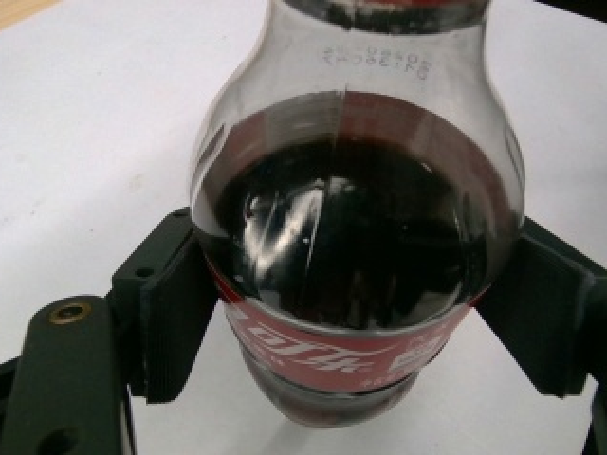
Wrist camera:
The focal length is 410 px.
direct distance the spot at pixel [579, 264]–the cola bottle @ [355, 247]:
4.3 centimeters.
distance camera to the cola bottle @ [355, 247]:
7.0 centimeters.
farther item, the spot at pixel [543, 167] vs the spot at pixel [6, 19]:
The spot at pixel [6, 19].
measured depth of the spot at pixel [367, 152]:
6.9 centimeters.
